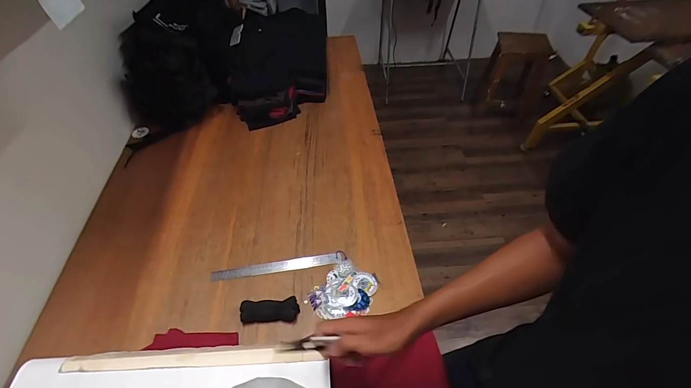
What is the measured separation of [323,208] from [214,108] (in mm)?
631

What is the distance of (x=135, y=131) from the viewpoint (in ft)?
3.852

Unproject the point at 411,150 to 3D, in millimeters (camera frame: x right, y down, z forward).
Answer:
(456, -304, 2316)

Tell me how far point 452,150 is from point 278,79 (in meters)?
1.543

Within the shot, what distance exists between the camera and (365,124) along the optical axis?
1195 millimetres

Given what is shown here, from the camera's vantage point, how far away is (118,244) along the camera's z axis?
86.3 cm

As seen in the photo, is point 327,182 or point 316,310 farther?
point 327,182

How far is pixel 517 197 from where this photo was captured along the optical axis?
2.042 meters

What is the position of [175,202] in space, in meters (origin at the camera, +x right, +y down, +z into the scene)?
(-0.517, 0.026, 0.982)

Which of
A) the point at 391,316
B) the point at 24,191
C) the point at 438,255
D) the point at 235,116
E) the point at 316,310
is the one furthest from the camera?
the point at 438,255

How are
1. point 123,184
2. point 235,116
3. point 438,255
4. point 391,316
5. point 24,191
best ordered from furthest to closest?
point 438,255 > point 235,116 > point 123,184 > point 24,191 > point 391,316

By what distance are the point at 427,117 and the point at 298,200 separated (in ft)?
6.220

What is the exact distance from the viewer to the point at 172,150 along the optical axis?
1134 mm

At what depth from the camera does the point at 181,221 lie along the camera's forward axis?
0.909 meters

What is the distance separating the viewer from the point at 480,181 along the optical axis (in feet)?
6.989

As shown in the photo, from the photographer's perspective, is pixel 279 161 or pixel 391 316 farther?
pixel 279 161

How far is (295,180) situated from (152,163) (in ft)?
1.710

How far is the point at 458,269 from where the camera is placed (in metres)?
1.719

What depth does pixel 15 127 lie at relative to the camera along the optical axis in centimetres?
79.9

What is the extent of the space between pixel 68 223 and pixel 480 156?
7.521 ft

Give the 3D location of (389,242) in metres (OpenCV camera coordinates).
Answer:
(0.119, 0.131, 0.900)

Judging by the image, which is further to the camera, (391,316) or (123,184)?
(123,184)

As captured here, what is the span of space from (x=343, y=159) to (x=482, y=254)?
1.109m
